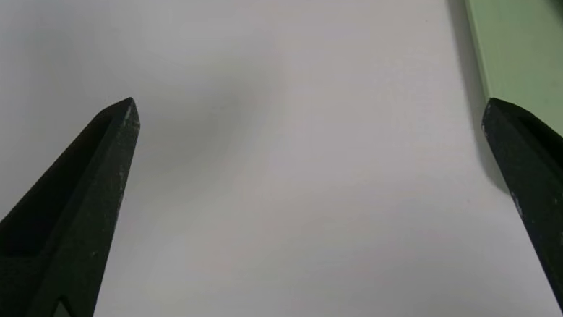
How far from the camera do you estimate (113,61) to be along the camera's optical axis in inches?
11.45

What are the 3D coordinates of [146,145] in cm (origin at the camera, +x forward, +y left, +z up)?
(29.0, 8.4, 0.8)

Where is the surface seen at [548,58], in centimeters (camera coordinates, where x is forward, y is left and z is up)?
(26.5, -15.4, 5.8)

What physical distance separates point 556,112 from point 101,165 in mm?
262

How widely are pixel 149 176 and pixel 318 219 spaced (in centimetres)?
10.7

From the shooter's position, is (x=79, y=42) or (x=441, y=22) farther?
(x=79, y=42)

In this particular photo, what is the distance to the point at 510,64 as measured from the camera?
26.7cm

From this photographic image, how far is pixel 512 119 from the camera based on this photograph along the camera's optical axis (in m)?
0.106

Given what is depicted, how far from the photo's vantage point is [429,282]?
0.275 meters

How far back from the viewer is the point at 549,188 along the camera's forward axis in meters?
0.091

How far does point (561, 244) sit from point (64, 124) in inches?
11.15

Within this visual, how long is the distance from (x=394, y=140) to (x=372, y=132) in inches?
0.53

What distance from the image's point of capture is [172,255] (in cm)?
28.9

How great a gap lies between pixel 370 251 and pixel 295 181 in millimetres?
60

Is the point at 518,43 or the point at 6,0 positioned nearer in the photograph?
the point at 518,43

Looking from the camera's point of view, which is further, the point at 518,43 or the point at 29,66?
the point at 29,66

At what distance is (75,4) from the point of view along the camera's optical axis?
0.293m

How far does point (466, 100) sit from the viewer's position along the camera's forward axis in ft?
0.889

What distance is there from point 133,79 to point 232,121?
0.069 m

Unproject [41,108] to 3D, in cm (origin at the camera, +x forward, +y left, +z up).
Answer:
(29.6, 15.5, 3.2)

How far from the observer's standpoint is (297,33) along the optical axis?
0.280 m
